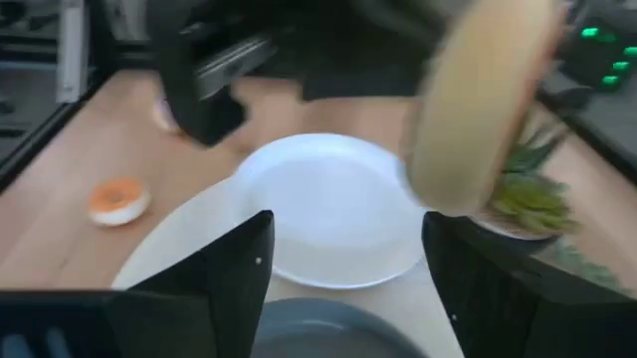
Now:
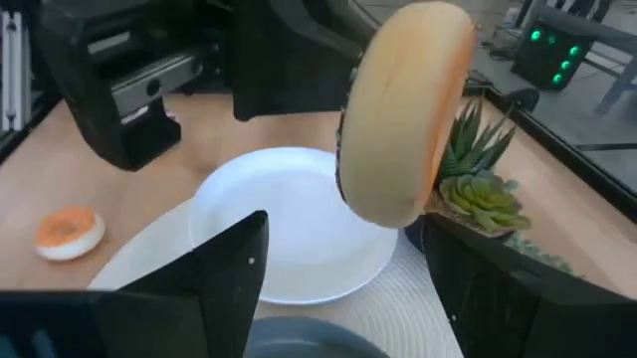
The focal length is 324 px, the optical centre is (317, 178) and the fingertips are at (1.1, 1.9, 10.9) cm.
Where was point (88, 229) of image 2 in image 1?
[134, 199]
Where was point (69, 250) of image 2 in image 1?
[116, 217]
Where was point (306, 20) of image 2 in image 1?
[380, 5]
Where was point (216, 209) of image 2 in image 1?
[253, 189]
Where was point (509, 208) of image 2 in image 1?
[557, 210]
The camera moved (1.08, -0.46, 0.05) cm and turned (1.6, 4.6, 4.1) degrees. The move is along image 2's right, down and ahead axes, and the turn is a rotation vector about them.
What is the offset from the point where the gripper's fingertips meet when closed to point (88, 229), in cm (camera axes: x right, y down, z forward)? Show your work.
In image 1: (134, 199)
Lens distortion: small, but there's too little parallax to triangulate reliably
Estimated depth ≈ 27.0 cm
Right of the camera ≈ -19.3 cm
Down from the camera ≈ 4.3 cm
From the fingertips = (right, down, depth) - fingertips = (-19.3, 4.3, 27.0) - (1.1, 1.9, 10.9) = (-20.4, 2.4, 16.1) cm
Between the fingers? no
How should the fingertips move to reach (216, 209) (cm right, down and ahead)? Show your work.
In image 1: (253, 189)
Lens distortion: small
Corrected for the turn = (253, 189) rotated by (-1.6, -4.6, -4.1) degrees = (227, 204)
Parallax in x = 227 - 216 = 11 px
Pixels from centre = 227 - 317 = -90 px
Depth = (focal length * move right - pixels from centre * move ahead) / parallax = (324 * 1.08 - (-90) * 0.05) / 11 = (349.92 - (-4.5)) / 11 = 354.42 / 11 = 32.2 cm
Right of the camera = (x - centre x) * depth / focal length = (216 - 317) * 32.2 / 324 = -10.0 cm
Down from the camera = (y - centre y) * depth / focal length = (209 - 178) * 32.2 / 324 = 3.1 cm
From the fingertips = (right, down, depth) - fingertips = (-10.0, 3.1, 32.2) - (1.1, 1.9, 10.9) = (-11.1, 1.2, 21.3) cm
Between the fingers? no
